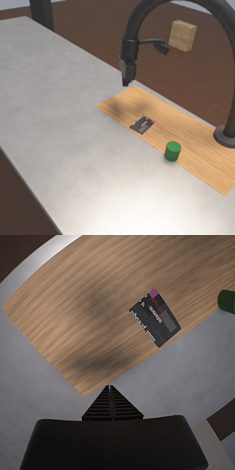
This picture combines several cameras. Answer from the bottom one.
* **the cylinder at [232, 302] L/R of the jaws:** right
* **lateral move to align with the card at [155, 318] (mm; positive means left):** -79
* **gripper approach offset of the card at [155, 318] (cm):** 10
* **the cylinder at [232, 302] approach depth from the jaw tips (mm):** 67
